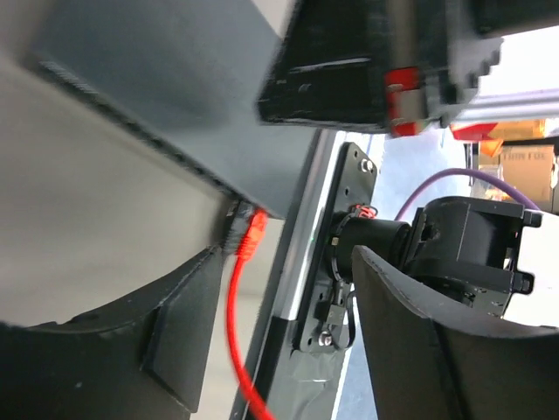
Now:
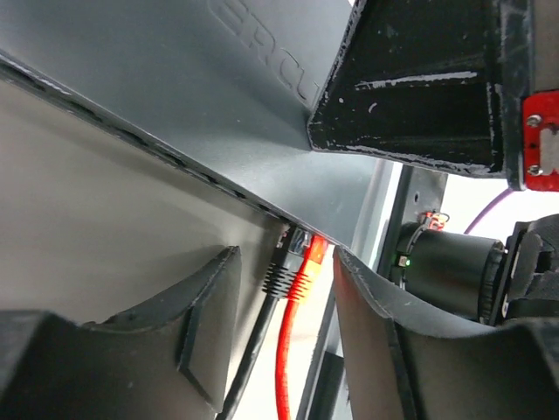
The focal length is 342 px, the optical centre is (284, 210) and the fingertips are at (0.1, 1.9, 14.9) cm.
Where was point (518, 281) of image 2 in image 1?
[411, 248]
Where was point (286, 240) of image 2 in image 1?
[235, 210]
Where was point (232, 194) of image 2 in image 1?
[194, 170]
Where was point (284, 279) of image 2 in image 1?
[232, 238]
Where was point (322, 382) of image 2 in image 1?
[269, 342]
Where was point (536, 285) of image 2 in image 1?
[421, 249]
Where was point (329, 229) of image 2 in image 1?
[269, 204]
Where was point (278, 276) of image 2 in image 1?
[227, 236]
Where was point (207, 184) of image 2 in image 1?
[174, 160]
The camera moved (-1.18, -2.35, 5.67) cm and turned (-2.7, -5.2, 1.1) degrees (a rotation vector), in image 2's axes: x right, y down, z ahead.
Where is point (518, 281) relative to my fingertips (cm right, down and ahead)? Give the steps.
Same point in image 1: (411, 248)
Lens distortion: small
Without the rotation = (411, 248) rotated by (2.7, 5.2, -1.1) degrees = (448, 230)
Parallax in x = 448 - 518 = -70 px
Pixels from centre = 448 - 284 = 164 px
Depth = (focal length * move right - pixels from centre * move ahead) / parallax = (342 * (-1.18) - 164 * 5.67) / (-70) = (-403.56 - 929.88) / (-70) = -1333.44 / (-70) = 19.0 cm
Right of the camera: about 13.2 cm
Down from the camera: about 4.0 cm
From the fingertips = (right, down, depth) - fingertips = (13.2, 4.0, 19.0) - (0.1, 1.9, 14.9) = (13.1, 2.1, 4.1) cm
Would closing now pinch that exact spot? no
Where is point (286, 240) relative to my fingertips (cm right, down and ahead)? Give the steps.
Same point in image 1: (235, 210)
Lens distortion: small
Without the rotation = (235, 210) rotated by (2.7, 5.2, -1.1) degrees = (266, 195)
Parallax in y = 195 - 240 = -45 px
Pixels from centre = 195 - 210 = -15 px
Depth = (focal length * move down - pixels from centre * move ahead) / parallax = (342 * (-2.35) - (-15) * 5.67) / (-45) = (-803.7 - (-85.05)) / (-45) = -718.65 / (-45) = 16.0 cm
Right of the camera = (x - centre x) * depth / focal length = (286 - 284) * 16.0 / 342 = 0.1 cm
Down from the camera = (y - centre y) * depth / focal length = (240 - 210) * 16.0 / 342 = 1.4 cm
From the fingertips = (right, down, depth) - fingertips = (0.1, 1.4, 16.0) - (0.1, 1.9, 14.9) = (0.0, -0.5, 1.1) cm
Would closing now pinch that exact spot? maybe
